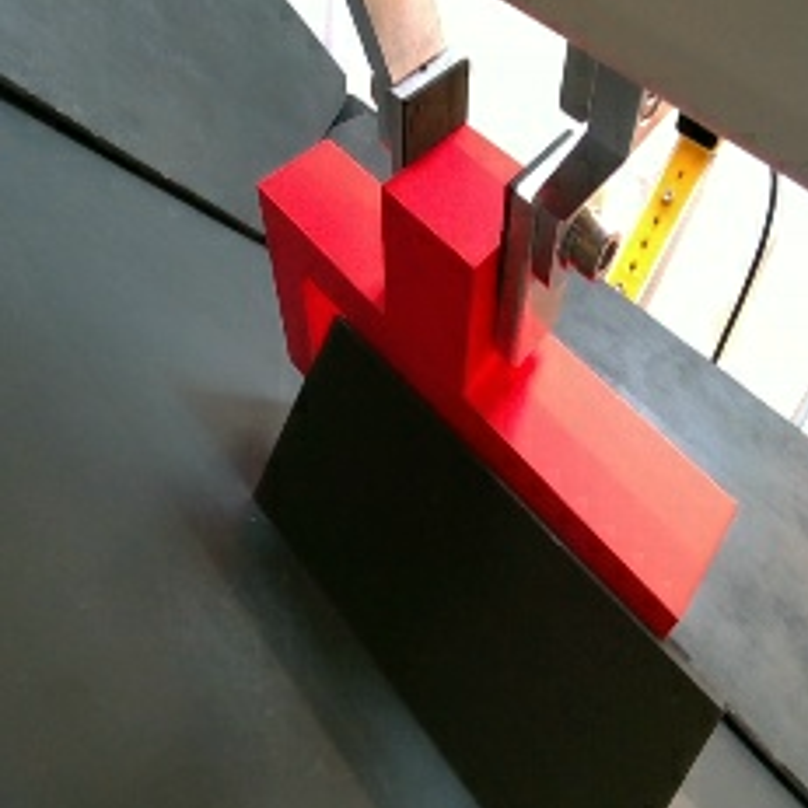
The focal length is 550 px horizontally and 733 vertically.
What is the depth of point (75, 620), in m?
0.094
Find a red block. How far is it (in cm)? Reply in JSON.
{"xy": [410, 260], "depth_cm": 13.2}
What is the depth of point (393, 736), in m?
0.125
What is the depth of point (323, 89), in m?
0.574
